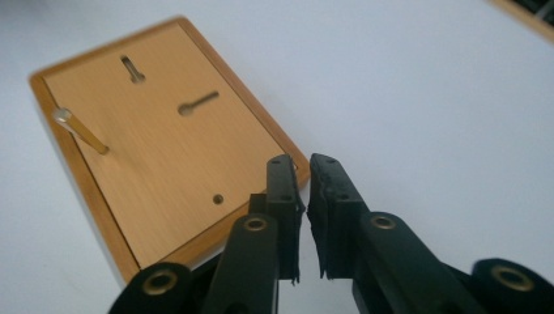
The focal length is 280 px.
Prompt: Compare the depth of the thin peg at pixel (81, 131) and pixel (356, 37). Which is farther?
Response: pixel (356, 37)

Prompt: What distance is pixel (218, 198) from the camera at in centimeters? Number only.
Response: 16.2

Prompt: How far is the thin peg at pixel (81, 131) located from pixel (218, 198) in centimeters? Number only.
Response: 8.0

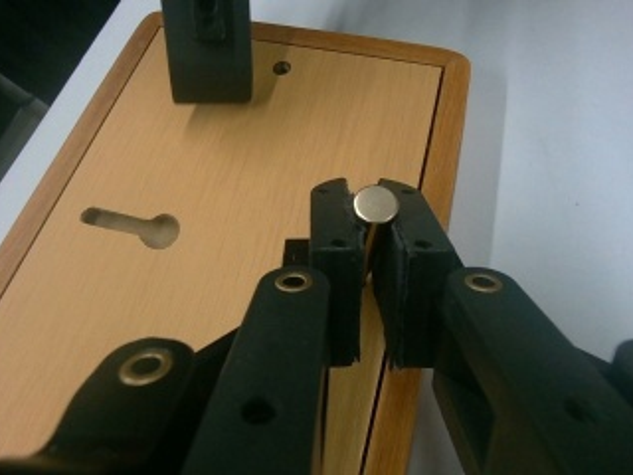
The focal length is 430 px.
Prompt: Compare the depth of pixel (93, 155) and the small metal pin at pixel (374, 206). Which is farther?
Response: pixel (93, 155)

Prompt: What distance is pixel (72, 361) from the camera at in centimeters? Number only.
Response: 10.7

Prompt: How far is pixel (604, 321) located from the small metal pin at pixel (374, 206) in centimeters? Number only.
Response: 6.2

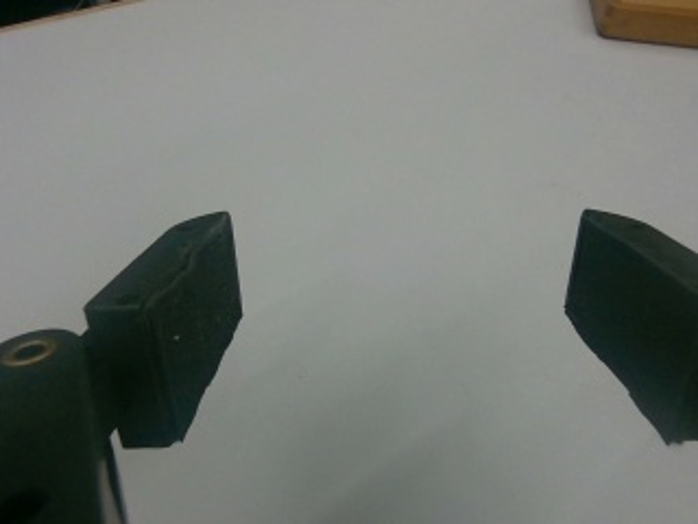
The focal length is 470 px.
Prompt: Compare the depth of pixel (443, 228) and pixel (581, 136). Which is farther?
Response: pixel (581, 136)

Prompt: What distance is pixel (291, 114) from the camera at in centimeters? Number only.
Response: 26.4

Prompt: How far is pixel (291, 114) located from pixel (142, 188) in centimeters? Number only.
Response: 8.9

